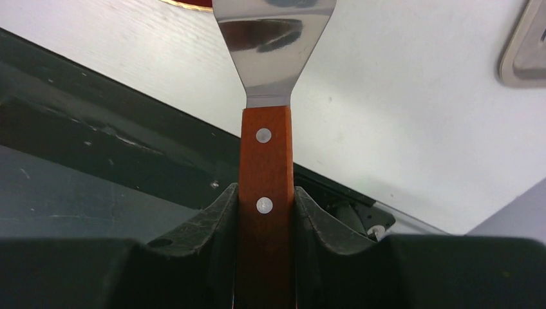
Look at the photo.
Going straight from the spot at (326, 149) to the metal spatula at (264, 149) covers 0.239 meters.
Depth comparison of the spot at (140, 293) and the metal spatula at (264, 149): the farther is the metal spatula at (264, 149).
The real-world distance between the spot at (273, 167) and the spot at (406, 145) is approximately 0.297 meters.
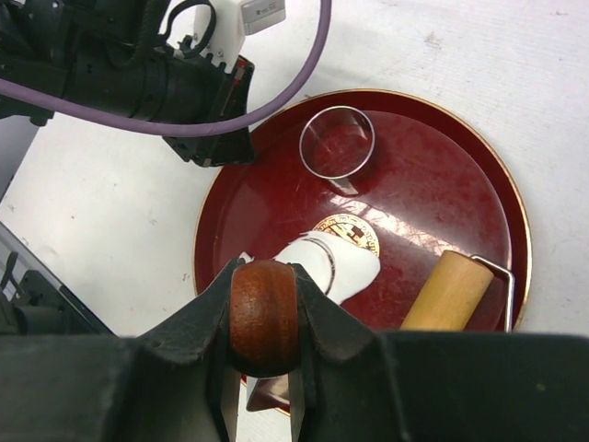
Going straight from the spot at (392, 147) to the red plate at (438, 184) covers 0.055 meters.
Depth comparison of the red plate at (438, 184) and the spot at (59, 154): the farther is the spot at (59, 154).
The real-world distance between the spot at (59, 154) and the spot at (114, 230) is approximately 0.172 meters.
